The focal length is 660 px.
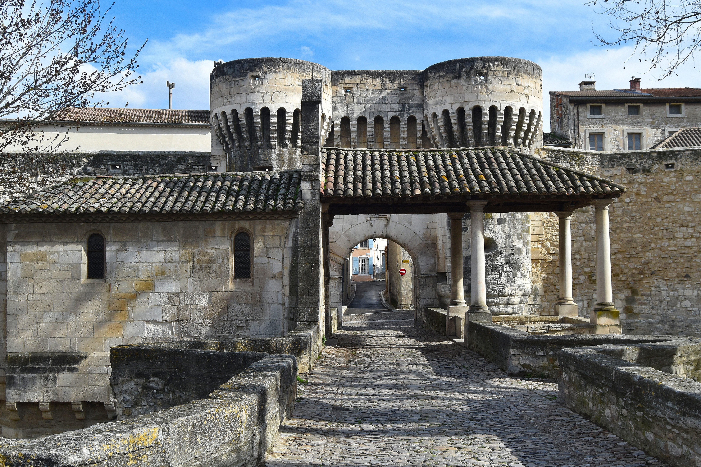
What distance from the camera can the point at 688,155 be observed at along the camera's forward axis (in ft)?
76.7

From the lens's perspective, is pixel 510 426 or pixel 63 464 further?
pixel 510 426

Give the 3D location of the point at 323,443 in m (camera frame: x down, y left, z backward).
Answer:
(2.05, 0.27, -6.41)

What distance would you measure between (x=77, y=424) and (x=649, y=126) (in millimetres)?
33081

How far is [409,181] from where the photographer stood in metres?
14.8

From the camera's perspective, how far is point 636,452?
227 inches

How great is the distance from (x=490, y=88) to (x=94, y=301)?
14929 millimetres

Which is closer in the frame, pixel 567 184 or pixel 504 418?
pixel 504 418

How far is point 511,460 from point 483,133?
1837 cm

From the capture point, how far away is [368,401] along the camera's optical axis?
340 inches

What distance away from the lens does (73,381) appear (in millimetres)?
13736

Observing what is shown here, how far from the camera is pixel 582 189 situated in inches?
557

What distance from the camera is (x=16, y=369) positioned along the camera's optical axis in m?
13.8

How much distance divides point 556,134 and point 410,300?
472 inches

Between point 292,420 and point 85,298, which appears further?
point 85,298

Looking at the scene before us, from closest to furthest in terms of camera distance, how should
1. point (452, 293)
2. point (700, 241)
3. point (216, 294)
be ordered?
point (216, 294), point (452, 293), point (700, 241)

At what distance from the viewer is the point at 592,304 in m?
23.5

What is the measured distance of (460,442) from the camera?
6407 millimetres

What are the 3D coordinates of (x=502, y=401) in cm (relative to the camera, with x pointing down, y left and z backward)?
(221, -199, -858)

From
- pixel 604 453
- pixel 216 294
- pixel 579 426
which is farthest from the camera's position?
pixel 216 294

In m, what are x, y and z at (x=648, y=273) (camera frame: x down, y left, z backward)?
(1.45, -10.75, -23.62)

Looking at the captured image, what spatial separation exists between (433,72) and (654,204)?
9.26m

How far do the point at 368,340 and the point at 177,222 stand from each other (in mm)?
6026
